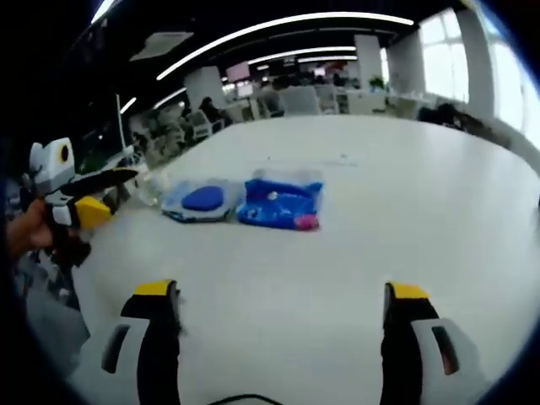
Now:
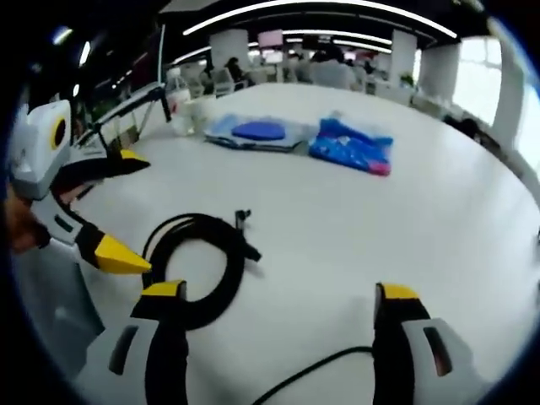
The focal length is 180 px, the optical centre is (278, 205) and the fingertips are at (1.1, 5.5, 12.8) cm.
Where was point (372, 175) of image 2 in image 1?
[300, 231]
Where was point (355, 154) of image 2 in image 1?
[281, 213]
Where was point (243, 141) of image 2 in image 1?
[188, 214]
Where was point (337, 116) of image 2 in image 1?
[261, 175]
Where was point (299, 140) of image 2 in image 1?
[229, 208]
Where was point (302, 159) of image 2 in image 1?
[233, 227]
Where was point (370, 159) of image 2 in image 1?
[296, 214]
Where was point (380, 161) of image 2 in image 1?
[306, 215]
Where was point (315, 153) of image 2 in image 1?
[244, 219]
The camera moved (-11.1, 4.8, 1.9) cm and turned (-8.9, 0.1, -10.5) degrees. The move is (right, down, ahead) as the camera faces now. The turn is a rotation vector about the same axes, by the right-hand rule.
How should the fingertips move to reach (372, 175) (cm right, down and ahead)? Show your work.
In image 1: (300, 231)
Lens distortion: too large to triangulate
Estimated depth: about 23.5 cm
Right of the camera: about 13.8 cm
Down from the camera: about -4.5 cm
From the fingertips = (right, down, depth) - fingertips = (13.8, -4.5, 23.5) - (1.1, 5.5, 12.8) = (12.7, -10.0, 10.7) cm
If I closed now, would that point be between the fingertips? no
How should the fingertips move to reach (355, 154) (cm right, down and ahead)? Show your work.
In image 1: (281, 213)
Lens distortion: too large to triangulate
Estimated depth: about 24.8 cm
Right of the camera: about 11.8 cm
Down from the camera: about -7.7 cm
From the fingertips = (right, down, depth) - fingertips = (11.8, -7.7, 24.8) - (1.1, 5.5, 12.8) = (10.7, -13.2, 12.0) cm
If I closed now, would that point be between the fingertips? no
